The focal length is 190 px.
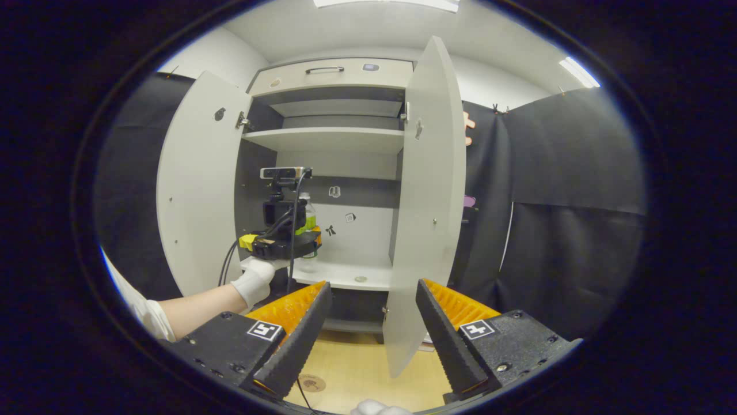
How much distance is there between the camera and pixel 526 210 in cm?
80.5

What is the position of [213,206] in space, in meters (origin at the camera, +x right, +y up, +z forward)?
(-0.387, 0.016, 0.335)

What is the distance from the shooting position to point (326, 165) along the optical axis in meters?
0.677

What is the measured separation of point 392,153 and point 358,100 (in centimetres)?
25.3

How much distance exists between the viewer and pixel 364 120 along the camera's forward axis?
641 millimetres

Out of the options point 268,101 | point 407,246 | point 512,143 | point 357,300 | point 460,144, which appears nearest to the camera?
point 460,144

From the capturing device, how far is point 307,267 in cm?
54.4

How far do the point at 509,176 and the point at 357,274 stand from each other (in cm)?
110.8

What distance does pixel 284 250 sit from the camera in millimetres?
269

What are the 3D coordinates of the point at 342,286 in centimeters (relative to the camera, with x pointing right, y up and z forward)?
(-7.3, -23.5, 46.8)

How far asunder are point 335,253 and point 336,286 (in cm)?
25.4

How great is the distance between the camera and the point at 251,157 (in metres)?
0.483

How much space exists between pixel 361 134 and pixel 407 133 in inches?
4.58

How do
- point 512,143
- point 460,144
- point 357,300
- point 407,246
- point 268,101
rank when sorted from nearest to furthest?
point 460,144 < point 407,246 < point 268,101 < point 357,300 < point 512,143

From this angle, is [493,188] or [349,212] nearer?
[349,212]

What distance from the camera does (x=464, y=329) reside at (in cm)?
6.5

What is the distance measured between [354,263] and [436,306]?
0.557 m

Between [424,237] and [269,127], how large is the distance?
0.661 metres

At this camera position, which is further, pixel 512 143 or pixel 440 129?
pixel 512 143

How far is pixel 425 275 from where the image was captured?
22.9 cm

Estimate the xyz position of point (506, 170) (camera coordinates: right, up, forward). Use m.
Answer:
(0.875, 0.294, 0.903)

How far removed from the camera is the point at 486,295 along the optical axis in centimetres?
99.5
